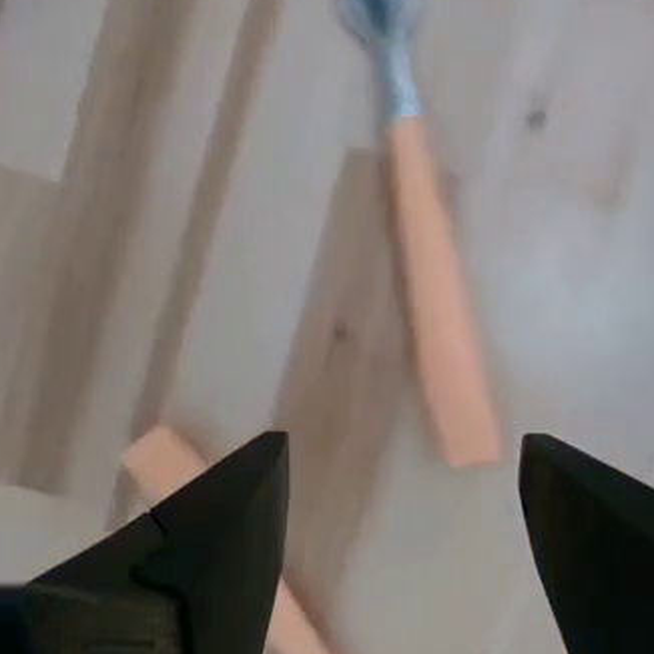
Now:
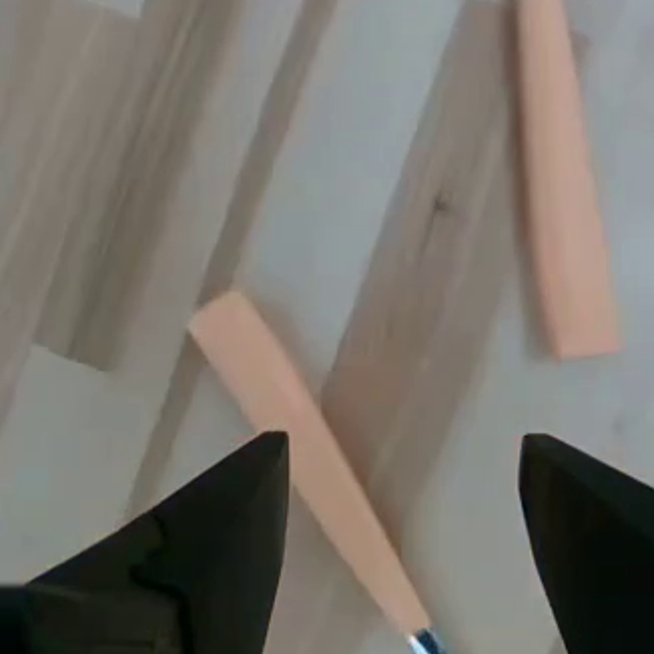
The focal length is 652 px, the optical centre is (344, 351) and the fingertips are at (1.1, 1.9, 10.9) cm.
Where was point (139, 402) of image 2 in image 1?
[85, 525]
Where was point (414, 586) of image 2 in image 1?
out of view
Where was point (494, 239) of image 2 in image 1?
[387, 360]
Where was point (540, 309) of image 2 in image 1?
[432, 424]
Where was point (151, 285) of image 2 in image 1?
[89, 422]
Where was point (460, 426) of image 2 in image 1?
[368, 530]
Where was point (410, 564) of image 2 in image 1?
[334, 647]
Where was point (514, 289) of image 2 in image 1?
[409, 407]
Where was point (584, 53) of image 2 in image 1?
[456, 192]
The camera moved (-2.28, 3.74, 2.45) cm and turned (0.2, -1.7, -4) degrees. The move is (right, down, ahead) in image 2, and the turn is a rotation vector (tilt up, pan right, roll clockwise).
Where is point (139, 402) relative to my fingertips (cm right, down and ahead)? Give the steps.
Match in image 1: (85, 525)
Lens distortion: small
Without the rotation = (85, 525) rotated by (-0.2, 1.7, 4) degrees = (96, 508)
Shift in y = 508 - 402 = 106 px
Pixels from centre = 508 - 351 = 157 px
Depth = (focal length * move down - pixels from centre * move ahead) / shift = (652 * 3.74 - 157 * 2.45) / 106 = (2438.48 - 384.65) / 106 = 2053.83 / 106 = 19.4 cm
Right of the camera = (x - centre x) * depth / focal length = (139 - 344) * 19.4 / 652 = -6.1 cm
Down from the camera = (y - centre y) * depth / focal length = (402 - 351) * 19.4 / 652 = 1.5 cm
Offset = (right, down, depth) - fingertips = (-6.1, 1.5, 19.4) - (1.1, 1.9, 10.9) = (-7.2, -0.4, 8.5) cm
Would closing now pinch that exact spot? no
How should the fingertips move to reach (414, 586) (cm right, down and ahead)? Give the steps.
Match in image 1: out of view, so can't triangulate
Depth by eye ~ 19.1 cm
Right of the camera = (x - centre x) * depth / focal length = (414 - 344) * 19.1 / 652 = 2.1 cm
Down from the camera = (y - centre y) * depth / focal length = (586 - 351) * 19.1 / 652 = 6.9 cm
Offset = (right, down, depth) - fingertips = (2.1, 6.9, 19.1) - (1.1, 1.9, 10.9) = (1.0, 5.0, 8.2) cm
Would closing now pinch that exact spot? no
